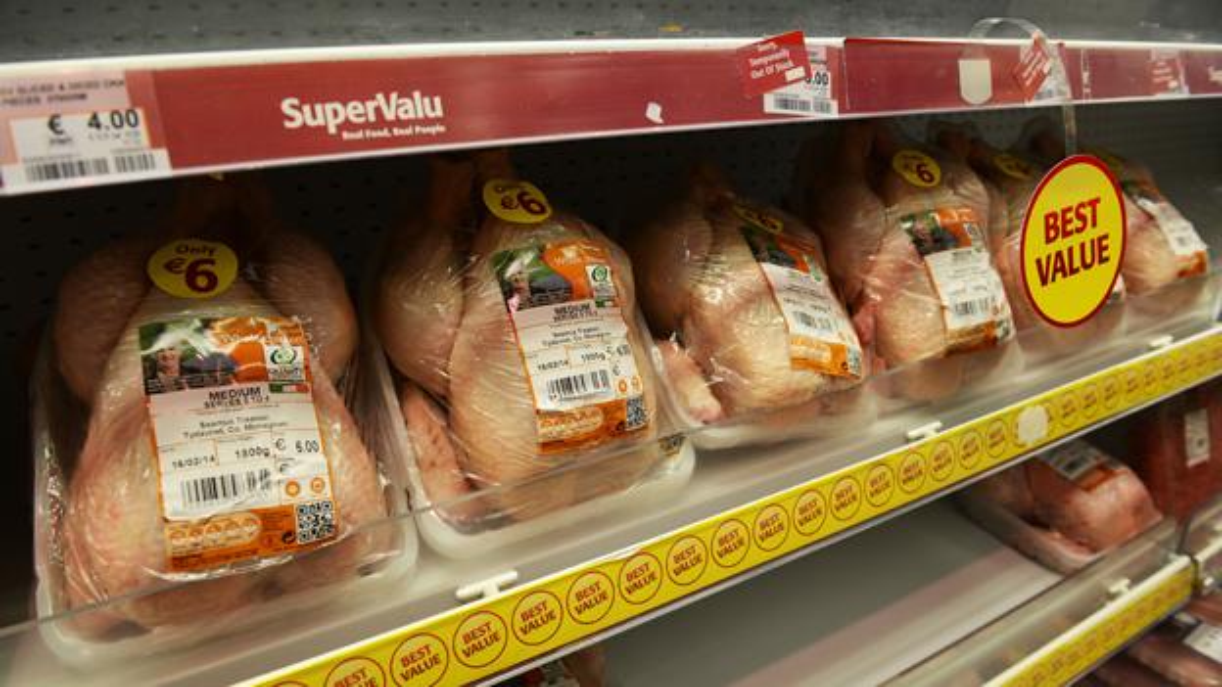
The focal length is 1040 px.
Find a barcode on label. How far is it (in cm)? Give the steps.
Location: (89, 167)
Endpoints: (26, 173), (155, 161)
Apparent span = sqrt((155 - 26)^2 + (173 - 161)^2) = 130 px
Physical span: about 5.5 cm
Distance from the camera = focal length * physical span / apparent span = 1040 * 5.5 / 130 = 44.0 cm
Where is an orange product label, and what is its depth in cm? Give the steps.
Location: (235, 439)
Endpoints: (214, 318), (257, 556)
Apparent span = sqrt((257 - 214)^2 + (556 - 318)^2) = 242 px
Physical span: about 12.8 cm
Distance from the camera = focal length * physical span / apparent span = 1040 * 12.8 / 242 = 55.0 cm
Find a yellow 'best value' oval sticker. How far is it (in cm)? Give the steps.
Location: (1072, 241)
Endpoints: (1060, 325), (1083, 155)
Apparent span = sqrt((1083 - 1060)^2 + (325 - 155)^2) = 172 px
Physical span: about 13.7 cm
Distance from the camera = focal length * physical span / apparent span = 1040 * 13.7 / 172 = 82.8 cm
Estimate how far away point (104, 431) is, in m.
0.546
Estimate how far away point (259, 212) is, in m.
0.646
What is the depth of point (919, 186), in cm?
84.9
